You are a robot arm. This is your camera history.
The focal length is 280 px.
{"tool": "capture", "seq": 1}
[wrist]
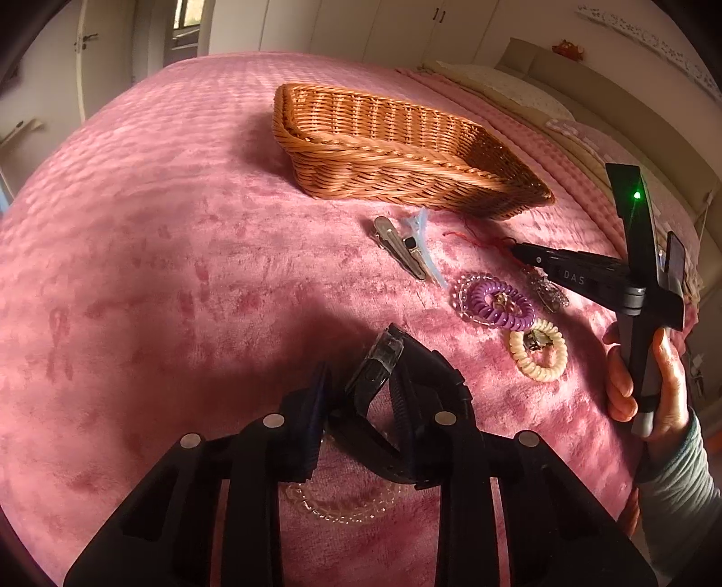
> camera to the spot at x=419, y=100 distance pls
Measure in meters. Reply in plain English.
0.601 m from the camera.
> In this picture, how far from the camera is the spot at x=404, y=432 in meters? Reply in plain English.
That's 0.078 m.
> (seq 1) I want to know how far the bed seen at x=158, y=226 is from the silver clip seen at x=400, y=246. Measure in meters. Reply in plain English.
About 0.176 m.
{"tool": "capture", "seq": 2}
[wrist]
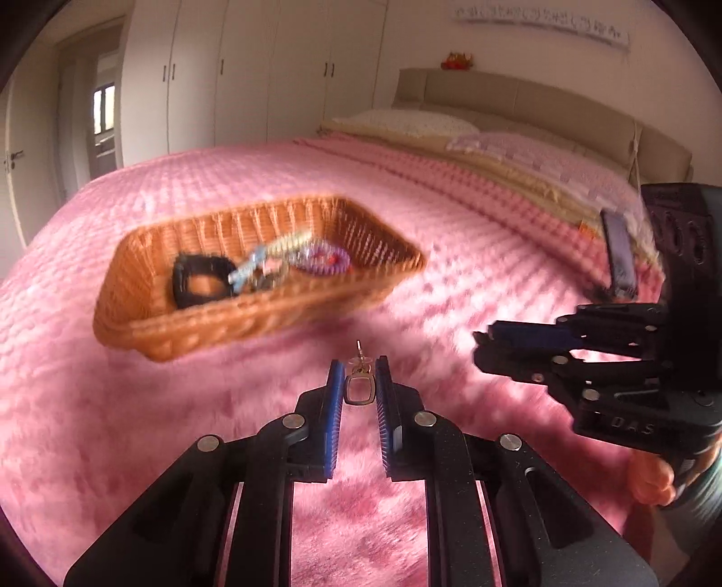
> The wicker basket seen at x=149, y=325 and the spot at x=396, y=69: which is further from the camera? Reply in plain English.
The spot at x=396, y=69 sits farther back.
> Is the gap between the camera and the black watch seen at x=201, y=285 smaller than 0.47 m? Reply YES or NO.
YES.
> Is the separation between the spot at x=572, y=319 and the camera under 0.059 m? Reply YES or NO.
NO.
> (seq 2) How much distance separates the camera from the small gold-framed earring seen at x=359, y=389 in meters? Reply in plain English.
Depth: 0.118 m.
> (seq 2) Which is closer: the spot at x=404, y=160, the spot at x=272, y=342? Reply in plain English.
I'd say the spot at x=272, y=342.
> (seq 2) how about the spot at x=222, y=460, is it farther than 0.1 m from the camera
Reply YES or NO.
NO.
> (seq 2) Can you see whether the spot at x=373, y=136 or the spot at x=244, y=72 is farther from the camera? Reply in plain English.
The spot at x=244, y=72 lies farther out.
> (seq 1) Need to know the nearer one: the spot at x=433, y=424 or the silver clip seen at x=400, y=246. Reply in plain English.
It's the spot at x=433, y=424.
